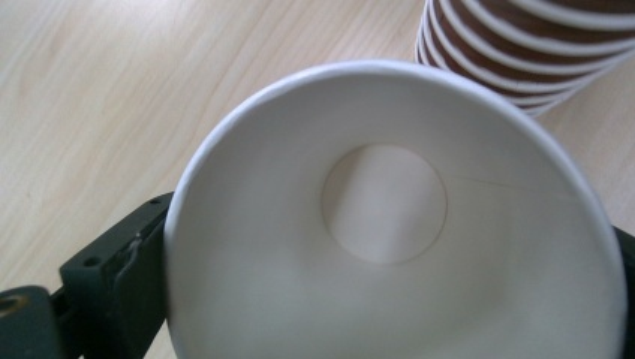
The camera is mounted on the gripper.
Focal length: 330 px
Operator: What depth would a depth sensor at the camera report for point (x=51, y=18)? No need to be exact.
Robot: Roughly 23cm.
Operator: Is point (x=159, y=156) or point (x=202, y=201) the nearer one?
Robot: Point (x=202, y=201).
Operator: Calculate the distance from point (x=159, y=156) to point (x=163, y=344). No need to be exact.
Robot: Roughly 11cm.
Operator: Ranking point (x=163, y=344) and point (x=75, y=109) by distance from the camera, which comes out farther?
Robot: Point (x=75, y=109).
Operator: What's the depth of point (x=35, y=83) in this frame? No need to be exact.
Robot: Roughly 22cm.
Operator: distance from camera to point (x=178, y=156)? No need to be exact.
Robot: Roughly 20cm.
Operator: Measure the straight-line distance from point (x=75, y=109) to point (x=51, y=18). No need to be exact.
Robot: Roughly 7cm.
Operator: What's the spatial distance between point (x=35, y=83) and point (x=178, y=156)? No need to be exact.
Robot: Roughly 12cm.
